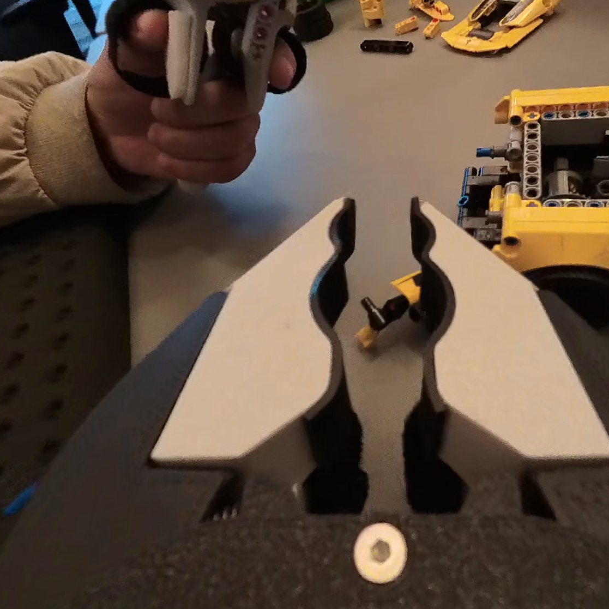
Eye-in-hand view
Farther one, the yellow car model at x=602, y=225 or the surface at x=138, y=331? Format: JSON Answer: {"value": "surface at x=138, y=331"}
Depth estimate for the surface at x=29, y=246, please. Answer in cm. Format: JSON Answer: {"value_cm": 33.8}
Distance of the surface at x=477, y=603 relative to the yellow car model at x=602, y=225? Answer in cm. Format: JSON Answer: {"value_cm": 14.8}
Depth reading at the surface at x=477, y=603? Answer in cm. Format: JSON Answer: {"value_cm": 4.7}
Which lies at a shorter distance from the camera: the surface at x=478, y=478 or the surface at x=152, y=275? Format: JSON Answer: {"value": "surface at x=478, y=478"}
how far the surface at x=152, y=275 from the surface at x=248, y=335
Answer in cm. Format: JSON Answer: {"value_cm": 24.0}
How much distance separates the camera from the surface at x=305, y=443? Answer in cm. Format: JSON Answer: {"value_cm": 7.3}
